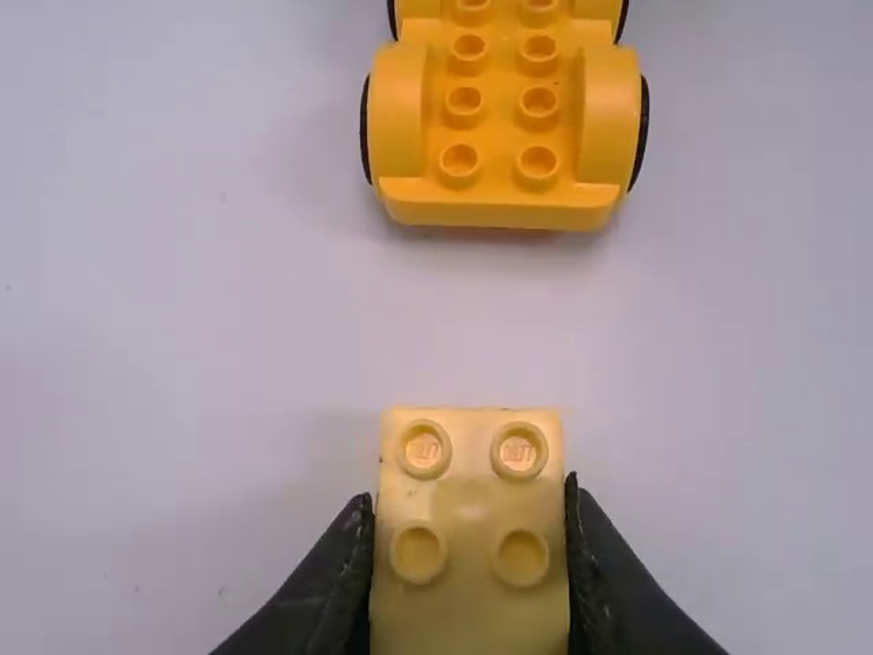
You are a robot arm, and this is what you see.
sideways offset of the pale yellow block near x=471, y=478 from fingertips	0.3 cm to the right
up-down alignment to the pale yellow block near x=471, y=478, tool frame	1.1 cm up
